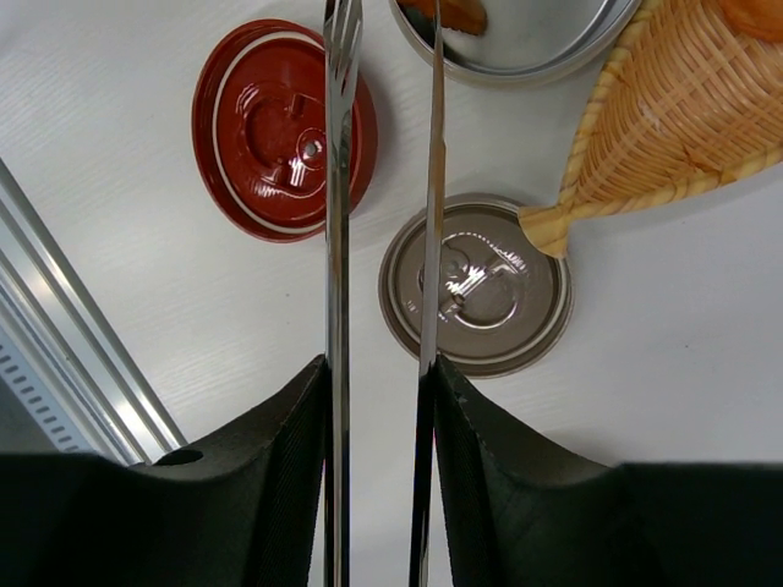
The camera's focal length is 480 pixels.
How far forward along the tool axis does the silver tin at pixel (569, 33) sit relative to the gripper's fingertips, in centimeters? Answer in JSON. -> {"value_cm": 17.2}
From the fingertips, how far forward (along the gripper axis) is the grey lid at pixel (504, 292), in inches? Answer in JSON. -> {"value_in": 4.4}
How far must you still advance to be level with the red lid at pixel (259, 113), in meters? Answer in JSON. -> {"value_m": 0.180}
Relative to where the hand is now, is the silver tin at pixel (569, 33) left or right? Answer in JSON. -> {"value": "right"}
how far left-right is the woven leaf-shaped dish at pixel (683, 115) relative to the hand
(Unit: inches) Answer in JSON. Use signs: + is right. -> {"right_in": 6.0}
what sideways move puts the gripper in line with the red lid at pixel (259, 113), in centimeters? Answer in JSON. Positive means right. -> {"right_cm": -7.2}
